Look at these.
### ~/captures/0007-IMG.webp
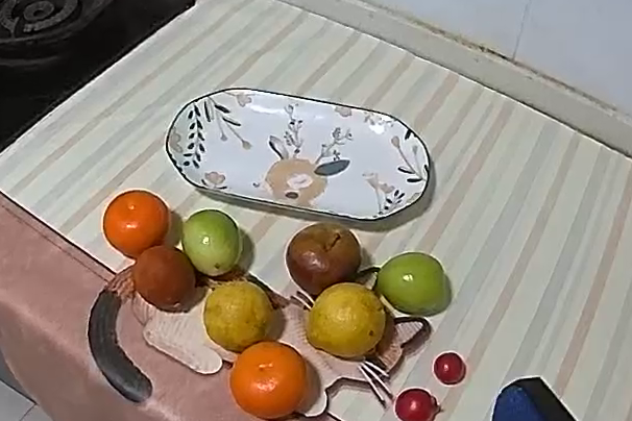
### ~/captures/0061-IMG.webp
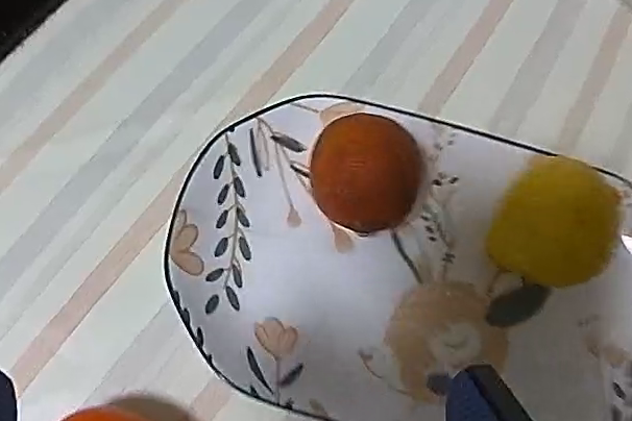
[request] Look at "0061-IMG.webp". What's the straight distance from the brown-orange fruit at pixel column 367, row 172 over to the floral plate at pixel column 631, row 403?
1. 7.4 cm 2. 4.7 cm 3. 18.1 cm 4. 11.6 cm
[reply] 3. 18.1 cm
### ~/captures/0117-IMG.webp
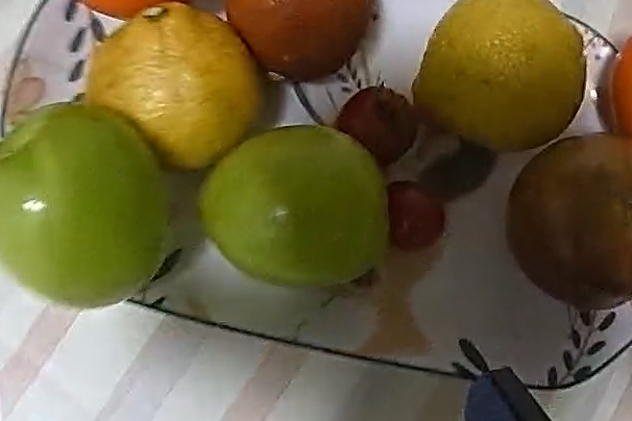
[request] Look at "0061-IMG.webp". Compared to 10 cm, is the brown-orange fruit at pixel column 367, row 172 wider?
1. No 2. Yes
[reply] 1. No
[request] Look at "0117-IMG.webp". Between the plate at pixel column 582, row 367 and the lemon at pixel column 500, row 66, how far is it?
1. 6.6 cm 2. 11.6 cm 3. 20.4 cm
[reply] 2. 11.6 cm
